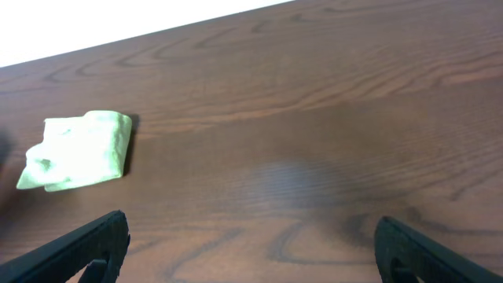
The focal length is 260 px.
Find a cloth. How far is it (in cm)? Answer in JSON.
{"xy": [75, 160], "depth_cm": 39.9}
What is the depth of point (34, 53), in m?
0.700
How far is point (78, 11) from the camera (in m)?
0.634
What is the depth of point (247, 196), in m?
0.355
